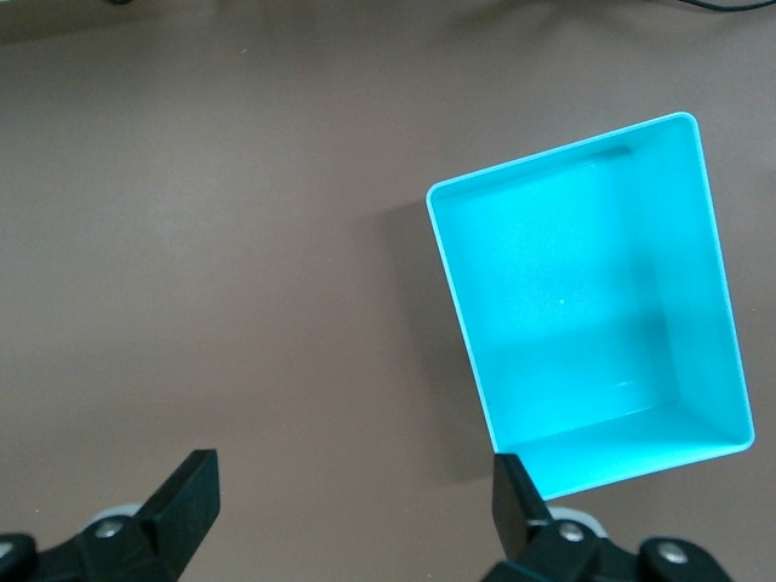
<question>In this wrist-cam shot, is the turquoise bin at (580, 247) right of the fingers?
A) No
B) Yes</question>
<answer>B</answer>
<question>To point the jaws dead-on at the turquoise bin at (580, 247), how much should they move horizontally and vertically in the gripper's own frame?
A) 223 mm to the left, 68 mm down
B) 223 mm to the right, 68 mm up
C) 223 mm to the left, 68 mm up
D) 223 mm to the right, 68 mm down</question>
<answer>B</answer>
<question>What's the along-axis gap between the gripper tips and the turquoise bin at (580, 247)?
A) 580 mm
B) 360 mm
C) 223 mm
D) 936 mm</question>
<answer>B</answer>
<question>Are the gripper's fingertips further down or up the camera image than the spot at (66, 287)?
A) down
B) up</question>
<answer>A</answer>
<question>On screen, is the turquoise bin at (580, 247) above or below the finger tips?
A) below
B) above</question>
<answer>B</answer>
